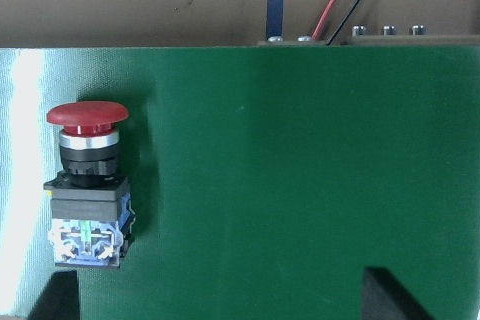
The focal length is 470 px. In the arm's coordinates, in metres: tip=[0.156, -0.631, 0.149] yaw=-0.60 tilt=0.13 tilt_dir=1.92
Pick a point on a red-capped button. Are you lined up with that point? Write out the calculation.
Red-capped button: at (88, 117)
Where the gripper would land: (223, 215)
Error right in the image ~ -0.063 m
Error up in the image ~ 0.054 m
Image right, in the arm's axes = (cos(yaw), sin(yaw)) = (cos(-0.60), sin(-0.60)) = (0.825, -0.565)
Image up, in the arm's axes = (-sin(yaw), cos(yaw)) = (0.565, 0.825)
Move = error right * image right + error up * image up = -0.063 * (0.825, -0.565) + 0.054 * (0.565, 0.825) = (-0.021, 0.080) m
Goal = tip + move = (0.156, -0.631) + (-0.021, 0.080) = (0.135, -0.551) m
Distance to move = sqrt((-0.021)**2 + 0.080**2) = 0.083 m
Lined up (within 0.02 m)? 0.083 >= 0.02, so no
